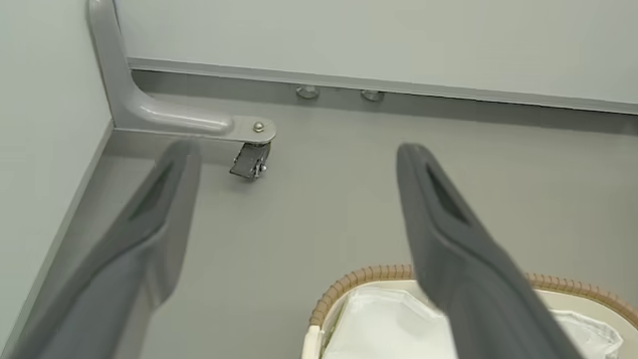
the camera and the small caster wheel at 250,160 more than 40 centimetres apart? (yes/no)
yes
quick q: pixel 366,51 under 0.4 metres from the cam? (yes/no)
no
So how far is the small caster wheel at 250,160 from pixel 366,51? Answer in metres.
Roughly 0.225 metres in a straight line.
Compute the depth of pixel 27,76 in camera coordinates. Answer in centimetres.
Somewhere near 38.1 centimetres.
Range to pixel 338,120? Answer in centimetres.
Roughly 77.6 centimetres from the viewpoint.
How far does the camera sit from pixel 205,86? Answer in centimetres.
78.9 centimetres, roughly.
